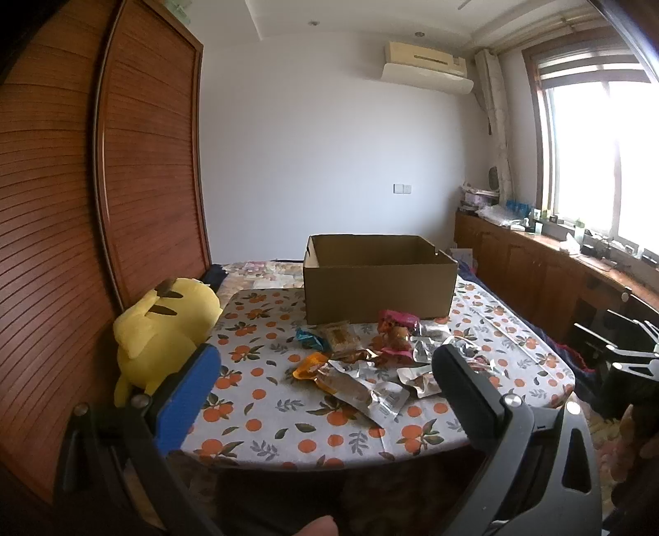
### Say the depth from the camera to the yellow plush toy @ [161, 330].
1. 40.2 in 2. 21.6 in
2

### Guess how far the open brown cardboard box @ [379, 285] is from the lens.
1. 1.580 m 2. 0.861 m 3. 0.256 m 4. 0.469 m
4

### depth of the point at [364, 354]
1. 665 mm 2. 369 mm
2

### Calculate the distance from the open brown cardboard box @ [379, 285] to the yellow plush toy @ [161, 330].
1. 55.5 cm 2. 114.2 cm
1

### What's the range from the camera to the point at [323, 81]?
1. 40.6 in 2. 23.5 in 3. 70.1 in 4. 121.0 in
3

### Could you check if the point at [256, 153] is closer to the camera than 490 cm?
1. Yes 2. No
1

